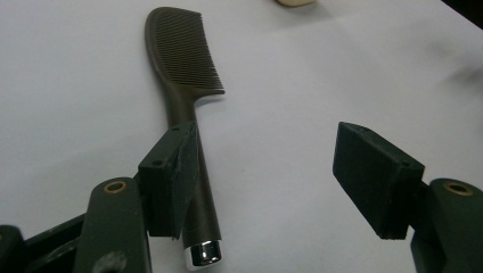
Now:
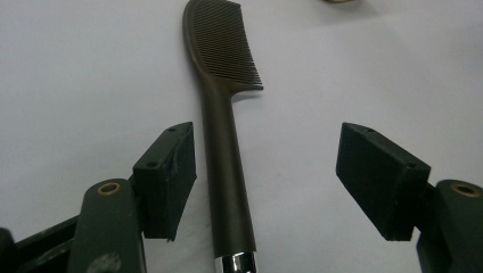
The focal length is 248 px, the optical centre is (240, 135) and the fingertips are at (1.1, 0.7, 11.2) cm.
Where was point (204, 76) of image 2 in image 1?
[167, 85]
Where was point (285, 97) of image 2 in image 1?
[246, 99]
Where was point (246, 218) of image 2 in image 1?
[211, 211]
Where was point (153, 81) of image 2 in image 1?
[118, 92]
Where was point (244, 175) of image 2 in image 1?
[208, 172]
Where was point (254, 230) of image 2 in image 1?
[219, 221]
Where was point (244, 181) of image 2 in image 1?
[208, 177]
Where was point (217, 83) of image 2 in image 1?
[180, 90]
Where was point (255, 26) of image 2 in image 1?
[215, 32]
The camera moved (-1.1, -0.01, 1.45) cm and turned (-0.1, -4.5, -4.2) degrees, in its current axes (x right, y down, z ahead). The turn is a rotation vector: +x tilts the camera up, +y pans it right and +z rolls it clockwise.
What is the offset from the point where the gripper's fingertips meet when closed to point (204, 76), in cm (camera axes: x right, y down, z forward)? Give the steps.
Match in image 1: (167, 85)
Lens distortion: small
Without the rotation = (167, 85) rotated by (0.1, 4.5, 4.2) degrees = (191, 81)
Disparity in x = 191 − 204 = -13 px
Pixels from centre = 191 − 240 = -49 px
Depth = (focal length × move right − pixels from centre × move ahead) / disparity = (248 × (-1.1) − (-49) × 1.45) / (-13) = (-272.8 − (-71.05)) / (-13) = -201.75 / (-13) = 15.5 cm
Right of the camera = (x − centre x) × depth / focal length = (204 − 240) × 15.5 / 248 = -2.2 cm
Down from the camera = (y − centre y) × depth / focal length = (76 − 135) × 15.5 / 248 = -3.7 cm
From the fingertips = (right, down, depth) − fingertips = (-2.2, -3.7, 15.5) − (1.1, 0.7, 11.2) = (-3.3, -4.4, 4.3) cm
Between the fingers? no
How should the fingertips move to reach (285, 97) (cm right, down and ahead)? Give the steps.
Match in image 1: (246, 99)
Lens distortion: small
Without the rotation = (246, 99) rotated by (0.1, 4.5, 4.2) degrees = (268, 100)
Disparity in x = 268 − 285 = -17 px
Pixels from centre = 268 − 240 = 28 px
Depth = (focal length × move right − pixels from centre × move ahead) / disparity = (248 × (-1.1) − 28 × 1.45) / (-17) = (-272.8 − 40.6) / (-17) = -313.4 / (-17) = 18.4 cm
Right of the camera = (x − centre x) × depth / focal length = (285 − 240) × 18.4 / 248 = 3.3 cm
Down from the camera = (y − centre y) × depth / focal length = (97 − 135) × 18.4 / 248 = -2.8 cm
From the fingertips = (right, down, depth) − fingertips = (3.3, -2.8, 18.4) − (1.1, 0.7, 11.2) = (2.2, -3.5, 7.2) cm
Between the fingers? no
